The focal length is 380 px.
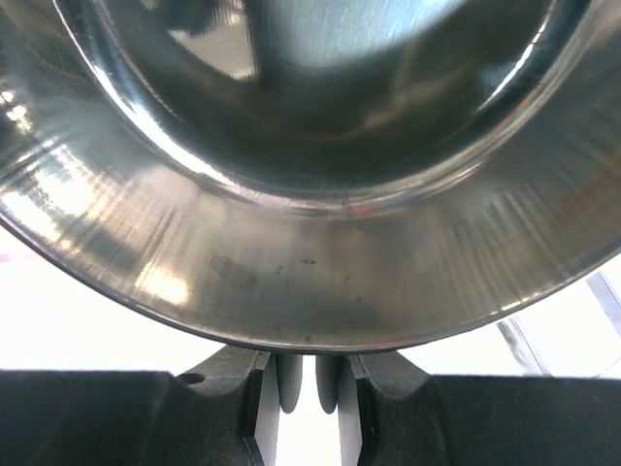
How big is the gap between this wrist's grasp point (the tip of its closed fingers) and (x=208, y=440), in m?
0.107

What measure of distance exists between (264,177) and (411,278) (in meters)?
0.035

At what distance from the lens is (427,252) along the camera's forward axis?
6.9cm

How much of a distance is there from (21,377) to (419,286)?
0.180ft

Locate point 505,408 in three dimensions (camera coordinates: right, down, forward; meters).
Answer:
(0.016, 0.014, 0.031)

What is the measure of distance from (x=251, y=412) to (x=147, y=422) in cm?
2.4

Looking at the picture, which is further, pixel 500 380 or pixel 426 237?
pixel 426 237

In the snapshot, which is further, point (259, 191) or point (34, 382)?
point (259, 191)

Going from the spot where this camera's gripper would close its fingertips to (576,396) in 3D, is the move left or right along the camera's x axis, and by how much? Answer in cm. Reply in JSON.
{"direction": "right", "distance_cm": 2.4}

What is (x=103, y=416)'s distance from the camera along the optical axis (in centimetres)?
3.0

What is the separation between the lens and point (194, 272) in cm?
6.5

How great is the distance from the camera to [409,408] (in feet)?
0.108

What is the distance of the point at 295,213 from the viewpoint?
2.95 inches

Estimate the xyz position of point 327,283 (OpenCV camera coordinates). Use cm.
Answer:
(0.3, 0.8, 6.8)

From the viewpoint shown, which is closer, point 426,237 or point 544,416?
point 544,416

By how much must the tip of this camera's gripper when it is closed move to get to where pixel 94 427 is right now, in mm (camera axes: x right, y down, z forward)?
(-16, -4, -119)

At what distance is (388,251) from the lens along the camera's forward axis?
70 mm

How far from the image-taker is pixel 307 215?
0.245 ft

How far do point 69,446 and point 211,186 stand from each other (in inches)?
2.07

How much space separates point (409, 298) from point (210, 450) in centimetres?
3.8

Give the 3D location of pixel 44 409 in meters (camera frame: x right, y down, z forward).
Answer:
(-0.022, 0.014, 0.031)

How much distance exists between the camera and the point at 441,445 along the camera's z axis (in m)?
0.030

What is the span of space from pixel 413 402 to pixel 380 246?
0.135 ft

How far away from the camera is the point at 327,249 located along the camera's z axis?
0.232ft
